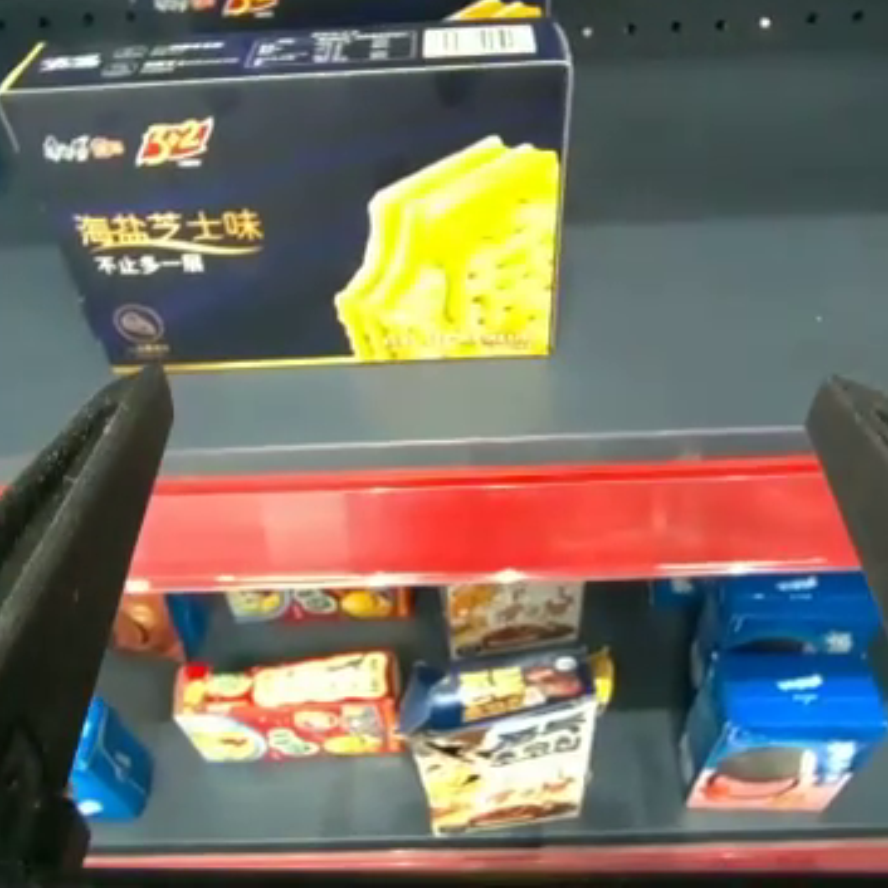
From the image, the width of the dark-blue box at pixel (300, 182) is estimated at 10.6 cm.
From the lens, the dark-blue box at pixel (300, 182) is about 24.7 cm away.
Lengthwise, the dark-blue box at pixel (300, 182) comes in at around 15.7 cm.
